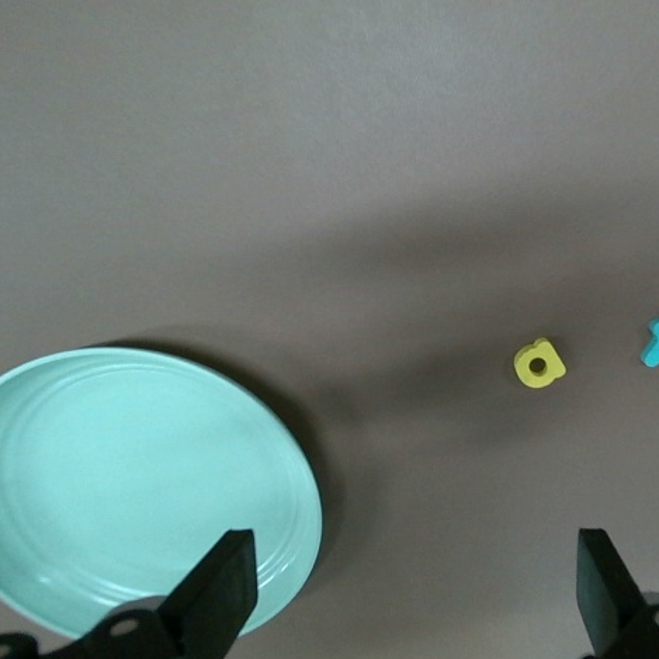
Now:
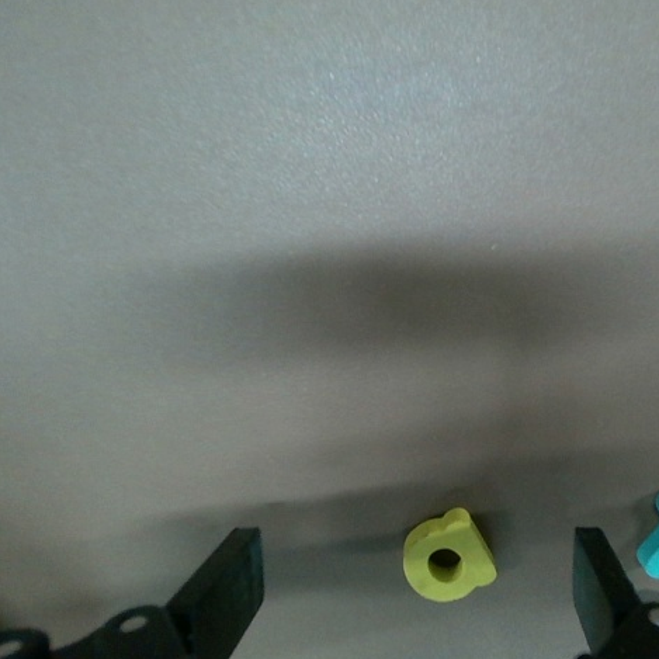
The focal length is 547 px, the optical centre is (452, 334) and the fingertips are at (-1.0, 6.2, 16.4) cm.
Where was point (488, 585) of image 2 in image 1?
[561, 376]
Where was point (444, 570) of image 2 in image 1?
[538, 370]
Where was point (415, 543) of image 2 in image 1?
[520, 356]
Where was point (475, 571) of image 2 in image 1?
[554, 369]
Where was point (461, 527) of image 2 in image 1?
[545, 345]
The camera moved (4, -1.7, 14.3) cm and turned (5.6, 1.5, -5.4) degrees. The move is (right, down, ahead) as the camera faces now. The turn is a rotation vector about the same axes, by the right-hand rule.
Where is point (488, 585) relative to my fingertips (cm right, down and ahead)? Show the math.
Same point in image 1: (561, 376)
Lens distortion: small
With the camera's turn undone = (561, 376) rotated by (-5.6, -1.5, 5.4) degrees = (541, 439)
Shift in y = 439 − 585 = -146 px
Pixels from centre = 439 − 334 = 105 px
Depth = (focal length × move down − pixels from centre × move ahead) ÷ shift = (547 × (-1.7) − 105 × 14.3) ÷ (-146) = (-929.9 − 1501.5) ÷ (-146) = -2431.4 ÷ (-146) = 16.7 cm
Right of the camera = (x − centre x) × depth ÷ focal length = (488 − 452) × 16.7 ÷ 547 = 1.1 cm
Down from the camera = (y − centre y) × depth ÷ focal length = (585 − 334) × 16.7 ÷ 547 = 7.7 cm
Offset = (right, down, depth) − fingertips = (1.1, 7.7, 16.7) − (-1.0, 6.2, 16.4) = (2.1, 1.5, 0.3) cm
Between the fingers? maybe
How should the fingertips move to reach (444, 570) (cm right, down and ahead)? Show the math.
Same point in image 1: (538, 370)
Lens distortion: small
With the camera's turn undone = (538, 370) rotated by (-5.6, -1.5, 5.4) degrees = (518, 431)
Shift in y = 431 − 570 = -139 px
Pixels from centre = 431 − 334 = 97 px
Depth = (focal length × move down − pixels from centre × move ahead) ÷ shift = (547 × (-1.7) − 97 × 14.3) ÷ (-139) = (-929.9 − 1387.1) ÷ (-139) = -2317 ÷ (-139) = 16.7 cm
Right of the camera = (x − centre x) × depth ÷ focal length = (444 − 452) × 16.7 ÷ 547 = -0.2 cm
Down from the camera = (y − centre y) × depth ÷ focal length = (570 − 334) × 16.7 ÷ 547 = 7.2 cm
Offset = (right, down, depth) − fingertips = (-0.2, 7.2, 16.7) − (-1.0, 6.2, 16.4) = (0.8, 1.0, 0.3) cm
Between the fingers? maybe
